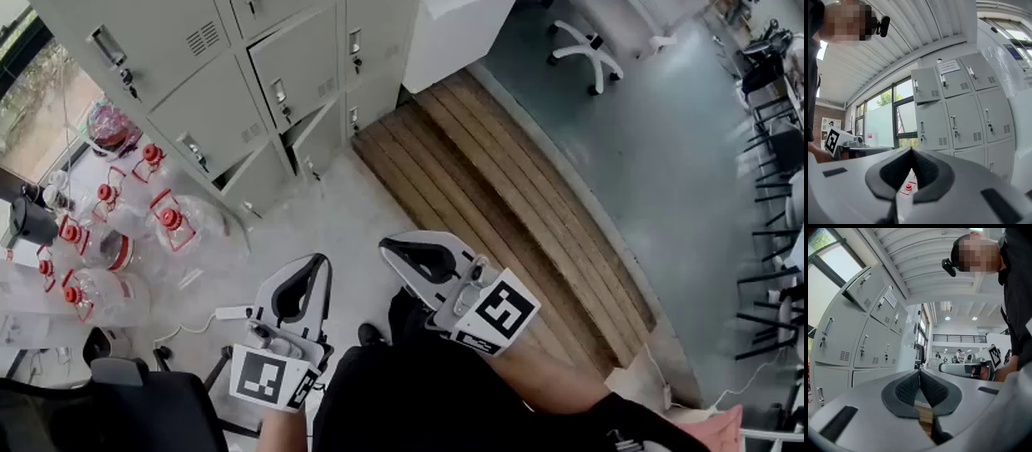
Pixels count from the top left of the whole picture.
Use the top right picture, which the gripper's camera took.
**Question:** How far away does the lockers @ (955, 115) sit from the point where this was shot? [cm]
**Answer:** 60.6 cm.

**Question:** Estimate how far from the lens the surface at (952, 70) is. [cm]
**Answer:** 67.4 cm.

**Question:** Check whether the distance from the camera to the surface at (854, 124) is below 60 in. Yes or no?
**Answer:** No.

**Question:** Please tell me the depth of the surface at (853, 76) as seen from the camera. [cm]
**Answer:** 158.0 cm.

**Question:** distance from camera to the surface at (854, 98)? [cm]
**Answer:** 237.1 cm.

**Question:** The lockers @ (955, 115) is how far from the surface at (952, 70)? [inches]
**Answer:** 18.4 in.

